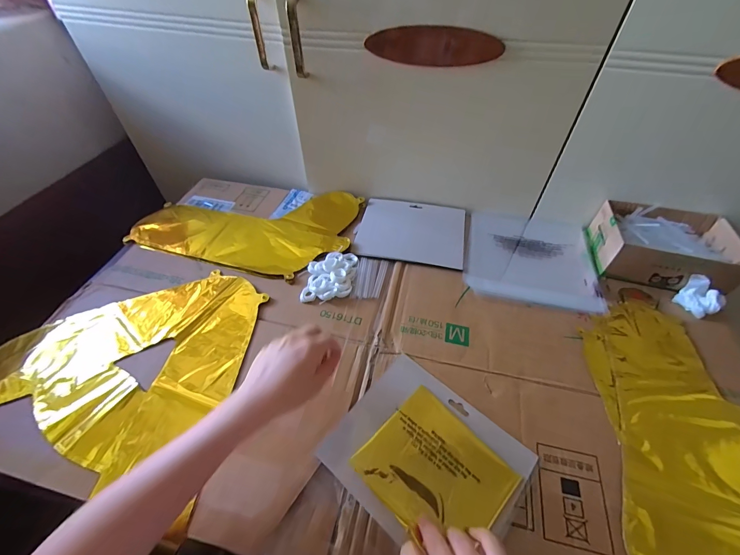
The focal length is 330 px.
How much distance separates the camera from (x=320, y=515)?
0.345m

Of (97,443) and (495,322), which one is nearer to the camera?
(97,443)

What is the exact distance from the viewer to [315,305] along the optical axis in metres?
0.506

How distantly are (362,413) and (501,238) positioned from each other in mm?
404

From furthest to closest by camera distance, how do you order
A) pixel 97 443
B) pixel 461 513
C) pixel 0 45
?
pixel 0 45, pixel 97 443, pixel 461 513

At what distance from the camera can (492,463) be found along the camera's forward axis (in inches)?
14.44

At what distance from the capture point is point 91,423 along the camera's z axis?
40.0 centimetres

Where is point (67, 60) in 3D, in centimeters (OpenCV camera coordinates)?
(-72.4, -51.9, 79.0)

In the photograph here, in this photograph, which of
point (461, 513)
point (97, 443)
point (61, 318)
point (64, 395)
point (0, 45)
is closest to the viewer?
point (461, 513)

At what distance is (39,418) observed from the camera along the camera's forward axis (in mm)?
399

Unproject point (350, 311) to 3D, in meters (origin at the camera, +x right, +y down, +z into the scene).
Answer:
(-0.030, 0.051, 0.504)

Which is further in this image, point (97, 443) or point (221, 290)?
point (221, 290)

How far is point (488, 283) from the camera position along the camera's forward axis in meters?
0.539

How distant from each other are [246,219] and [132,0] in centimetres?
71.0

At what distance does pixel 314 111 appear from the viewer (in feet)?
1.947

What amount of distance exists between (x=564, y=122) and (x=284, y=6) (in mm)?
507

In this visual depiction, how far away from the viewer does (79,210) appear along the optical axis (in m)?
0.857

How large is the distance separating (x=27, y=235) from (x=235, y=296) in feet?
2.143

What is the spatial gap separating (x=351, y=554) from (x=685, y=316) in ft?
1.882

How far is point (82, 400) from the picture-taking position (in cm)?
41.9

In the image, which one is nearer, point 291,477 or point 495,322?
point 291,477

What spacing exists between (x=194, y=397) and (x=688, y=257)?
73.3 centimetres

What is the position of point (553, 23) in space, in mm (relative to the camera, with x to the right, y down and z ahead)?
(583, -810, 1054)
